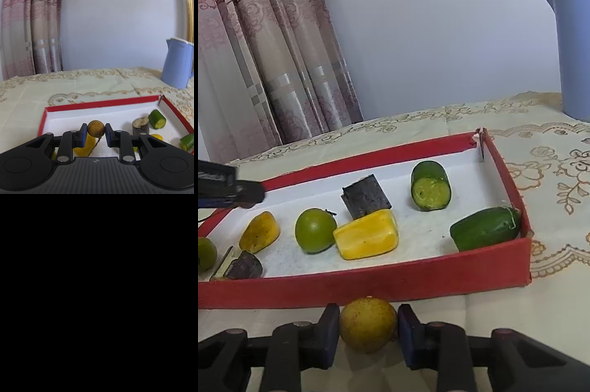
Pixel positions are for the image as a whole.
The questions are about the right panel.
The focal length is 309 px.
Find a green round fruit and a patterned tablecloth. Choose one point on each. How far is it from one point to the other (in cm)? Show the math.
Green round fruit: at (315, 230), depth ≈ 24.4 cm
Patterned tablecloth: at (584, 304), depth ≈ 13.8 cm
Offset across the image ≈ 16.8 cm
Depth offset = 24.4 - 13.8 = 10.6 cm
Straight-line distance = √(offset across the image² + depth offset²) = √(16.8² + 10.6²) = 19.9 cm
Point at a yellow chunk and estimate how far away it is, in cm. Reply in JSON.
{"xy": [367, 235], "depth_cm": 22.5}
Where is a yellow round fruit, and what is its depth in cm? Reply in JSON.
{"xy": [368, 324], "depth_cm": 13.1}
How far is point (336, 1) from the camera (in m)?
1.05
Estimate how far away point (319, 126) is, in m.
1.04
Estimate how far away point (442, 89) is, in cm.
107.9
